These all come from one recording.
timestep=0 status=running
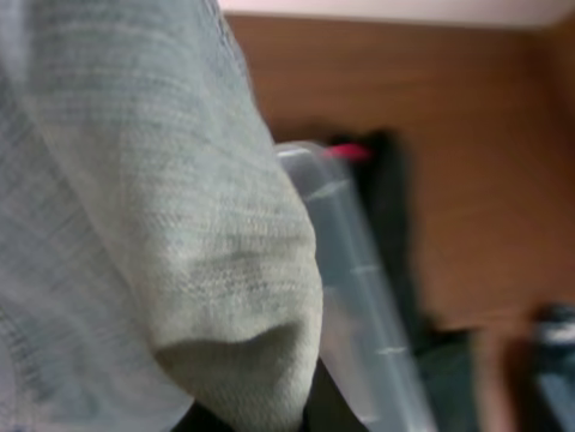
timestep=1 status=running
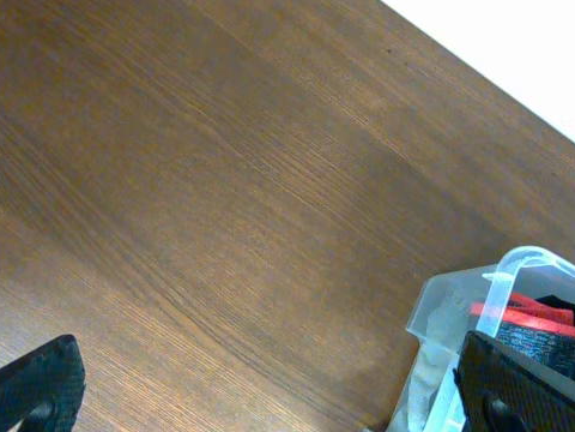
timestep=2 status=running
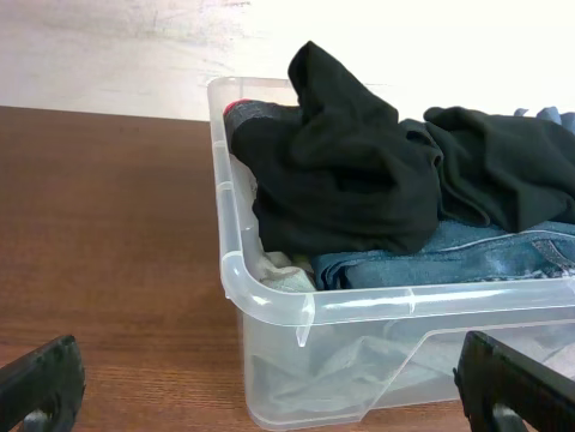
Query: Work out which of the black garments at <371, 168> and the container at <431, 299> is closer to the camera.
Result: the container
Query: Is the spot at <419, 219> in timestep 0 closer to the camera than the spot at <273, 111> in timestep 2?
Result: no
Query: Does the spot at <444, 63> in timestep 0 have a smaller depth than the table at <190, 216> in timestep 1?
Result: no
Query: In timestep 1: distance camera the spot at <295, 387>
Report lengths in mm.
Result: 373 millimetres
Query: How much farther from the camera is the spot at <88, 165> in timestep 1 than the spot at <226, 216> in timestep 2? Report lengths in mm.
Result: 186 millimetres
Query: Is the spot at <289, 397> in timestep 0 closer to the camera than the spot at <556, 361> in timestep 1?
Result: yes
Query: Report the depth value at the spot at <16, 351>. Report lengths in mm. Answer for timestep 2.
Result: 258 millimetres
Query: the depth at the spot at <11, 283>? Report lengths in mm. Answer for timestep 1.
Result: 343 millimetres
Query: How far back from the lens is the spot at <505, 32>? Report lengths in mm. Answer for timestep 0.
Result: 634 millimetres
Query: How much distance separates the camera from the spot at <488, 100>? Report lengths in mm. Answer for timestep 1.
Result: 455 millimetres
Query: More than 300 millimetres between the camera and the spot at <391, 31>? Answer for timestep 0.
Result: yes
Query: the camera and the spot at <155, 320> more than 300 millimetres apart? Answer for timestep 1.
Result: yes
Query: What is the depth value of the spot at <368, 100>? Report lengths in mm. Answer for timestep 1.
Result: 430 millimetres
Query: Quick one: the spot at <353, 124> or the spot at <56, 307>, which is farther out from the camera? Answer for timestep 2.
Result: the spot at <56, 307>
